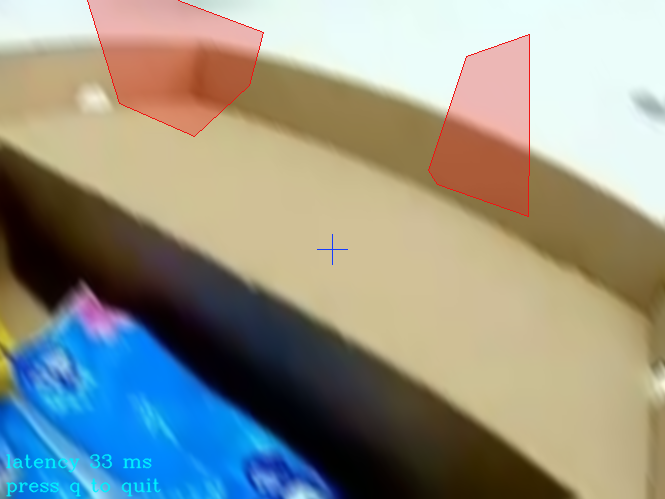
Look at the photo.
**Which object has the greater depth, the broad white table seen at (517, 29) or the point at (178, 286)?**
The broad white table seen at (517, 29).

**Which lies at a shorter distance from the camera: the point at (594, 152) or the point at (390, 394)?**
The point at (390, 394), I think.

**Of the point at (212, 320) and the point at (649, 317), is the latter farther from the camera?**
Yes

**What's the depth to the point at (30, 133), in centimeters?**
About 19.5 cm from the camera.

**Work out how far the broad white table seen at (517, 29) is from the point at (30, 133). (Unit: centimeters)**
About 41.9 cm.

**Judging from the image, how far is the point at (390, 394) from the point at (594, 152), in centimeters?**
About 26.7 cm.

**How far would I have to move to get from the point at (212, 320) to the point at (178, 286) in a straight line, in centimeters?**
Just about 1.5 cm.

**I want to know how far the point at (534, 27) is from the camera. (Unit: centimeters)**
Roughly 43.9 cm from the viewpoint.

